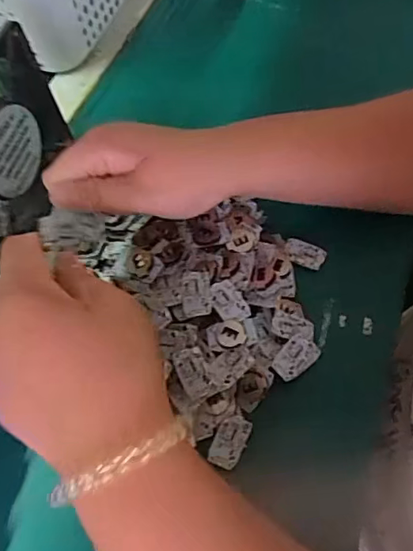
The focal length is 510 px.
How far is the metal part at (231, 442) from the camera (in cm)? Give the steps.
Endpoints: (241, 412), (215, 467)
Actual span ≈ 3.7 cm
Span in pixels = √((241 - 215)² + (467 - 412)²) = 61 px
Distance from the camera = focal length × actual span / span in pixels = 510 × 3.7 / 61 = 30.9 cm
